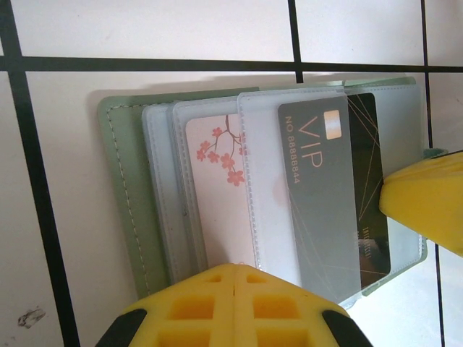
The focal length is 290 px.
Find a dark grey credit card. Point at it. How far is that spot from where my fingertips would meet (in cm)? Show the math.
Where the fingertips would meet: pixel (234, 279), depth ≈ 9.4 cm
Dark grey credit card: pixel (330, 140), depth ≈ 11.2 cm
Forward = object depth - fingertip depth = 11.2 - 9.4 = 1.8 cm
Right of the fingertips ≈ 3.8 cm
Down from the fingertips ≈ -4.8 cm
Total distance = √(forward² + right² + down²) = √(1.8² + 3.8² + (-4.8)²) = 6.4 cm
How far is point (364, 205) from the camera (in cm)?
12.5
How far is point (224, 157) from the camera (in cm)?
9.2
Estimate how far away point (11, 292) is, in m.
0.077
